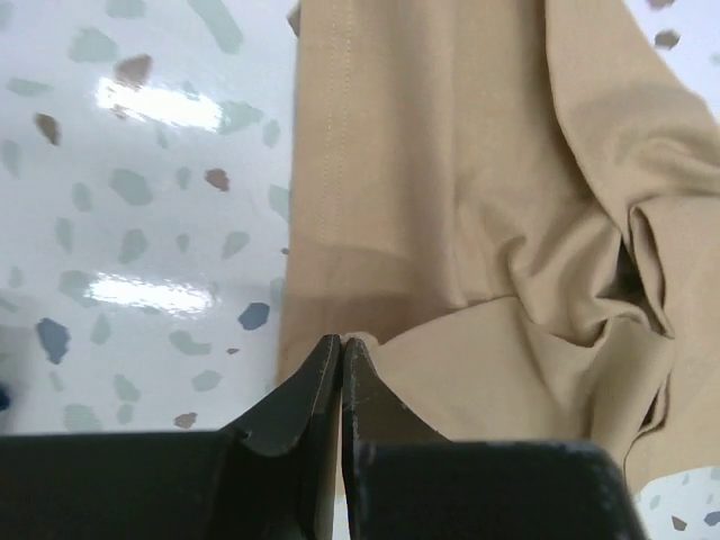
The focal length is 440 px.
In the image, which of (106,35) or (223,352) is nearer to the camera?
(106,35)

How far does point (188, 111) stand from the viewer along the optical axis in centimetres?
18.3

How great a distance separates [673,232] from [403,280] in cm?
14.7

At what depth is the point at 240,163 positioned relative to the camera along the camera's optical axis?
0.19 metres

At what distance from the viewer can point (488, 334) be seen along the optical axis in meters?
0.23

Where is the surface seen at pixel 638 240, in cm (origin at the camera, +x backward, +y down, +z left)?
(-22.9, -1.8, -14.3)

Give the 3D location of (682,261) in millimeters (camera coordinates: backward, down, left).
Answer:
(-235, -7, -170)

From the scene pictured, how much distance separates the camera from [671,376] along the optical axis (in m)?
0.25

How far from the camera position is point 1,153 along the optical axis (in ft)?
0.57

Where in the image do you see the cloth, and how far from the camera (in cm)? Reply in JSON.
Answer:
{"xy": [473, 225], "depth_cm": 22.1}

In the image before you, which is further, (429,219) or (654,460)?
(654,460)

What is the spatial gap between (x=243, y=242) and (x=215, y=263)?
0.053 feet

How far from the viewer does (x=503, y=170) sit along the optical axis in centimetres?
21.7

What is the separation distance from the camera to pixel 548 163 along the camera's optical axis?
22.1cm

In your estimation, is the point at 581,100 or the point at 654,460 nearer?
the point at 581,100

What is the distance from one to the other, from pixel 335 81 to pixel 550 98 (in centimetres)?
10.5

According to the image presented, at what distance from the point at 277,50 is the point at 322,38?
2.0 cm

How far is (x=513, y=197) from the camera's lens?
0.22m
